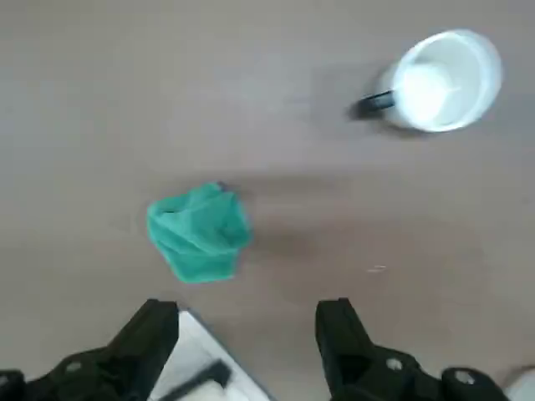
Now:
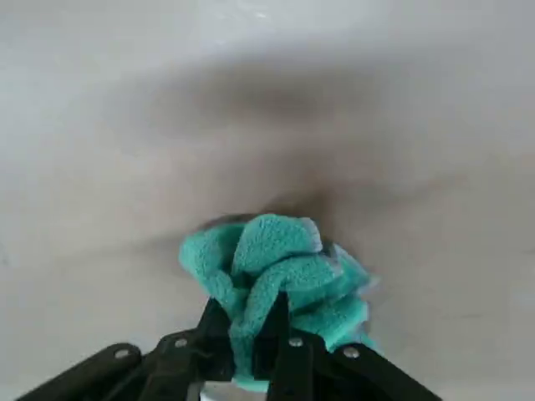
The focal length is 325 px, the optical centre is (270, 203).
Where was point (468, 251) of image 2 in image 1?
[335, 257]
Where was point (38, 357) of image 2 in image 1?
[122, 286]
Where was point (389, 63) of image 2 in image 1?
[309, 180]
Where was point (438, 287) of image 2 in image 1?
[323, 274]
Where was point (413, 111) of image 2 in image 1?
[316, 198]
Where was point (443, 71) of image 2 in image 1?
[326, 186]
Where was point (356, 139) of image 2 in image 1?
[295, 204]
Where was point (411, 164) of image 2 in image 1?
[314, 217]
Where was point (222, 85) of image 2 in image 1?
[252, 176]
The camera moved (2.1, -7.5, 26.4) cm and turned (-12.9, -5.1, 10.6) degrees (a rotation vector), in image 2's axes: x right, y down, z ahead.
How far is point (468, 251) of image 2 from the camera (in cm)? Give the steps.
Match in image 1: (335, 257)
Lens distortion: small
Without the rotation = (335, 257) rotated by (12.9, 5.1, -10.6) degrees = (367, 168)
Disparity in x = 367 - 468 = -101 px
Pixels from centre = 367 - 270 = 97 px
Depth = (focal length * move right - pixels from centre * move ahead) / disparity = (325 * 2.1 - 97 * 26.4) / (-101) = (682.5 - 2560.8) / (-101) = -1878.3 / (-101) = 18.6 cm
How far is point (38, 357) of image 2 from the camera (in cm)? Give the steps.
Match in image 1: (122, 286)
Lens distortion: small
Without the rotation = (122, 286) rotated by (12.9, 5.1, -10.6) degrees = (170, 231)
Disparity in x = 170 - 38 = 132 px
Pixels from centre = 170 - 270 = -100 px
Depth = (focal length * move right - pixels from centre * move ahead) / disparity = (325 * 2.1 - (-100) * 26.4) / 132 = (682.5 - (-2640)) / 132 = 3322.5 / 132 = 25.2 cm
